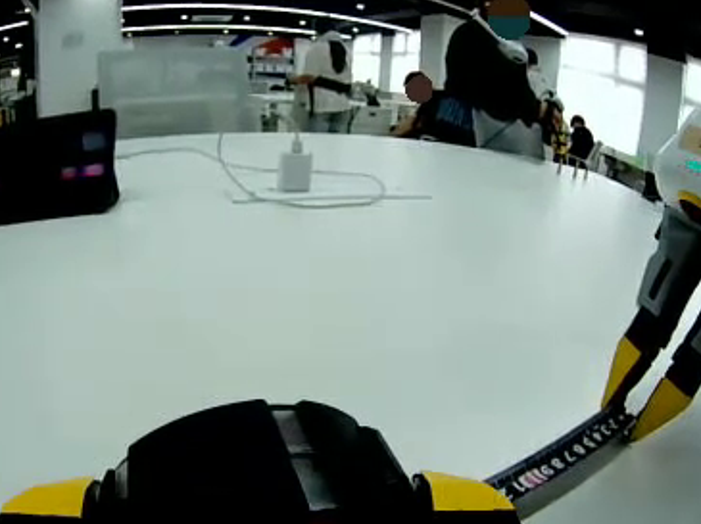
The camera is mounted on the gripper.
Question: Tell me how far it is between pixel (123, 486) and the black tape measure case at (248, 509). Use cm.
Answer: Roughly 3.3 centimeters.

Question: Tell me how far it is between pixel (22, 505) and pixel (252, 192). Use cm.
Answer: Roughly 51.3 centimeters.

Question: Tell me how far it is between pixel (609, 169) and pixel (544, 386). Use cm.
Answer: Roughly 558.6 centimeters.

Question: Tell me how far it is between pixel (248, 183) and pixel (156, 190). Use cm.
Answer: Roughly 13.8 centimeters.

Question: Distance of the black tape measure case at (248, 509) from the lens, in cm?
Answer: The black tape measure case at (248, 509) sits about 6.7 centimeters away.

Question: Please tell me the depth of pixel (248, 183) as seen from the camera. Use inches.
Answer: 23.1 inches from the camera.

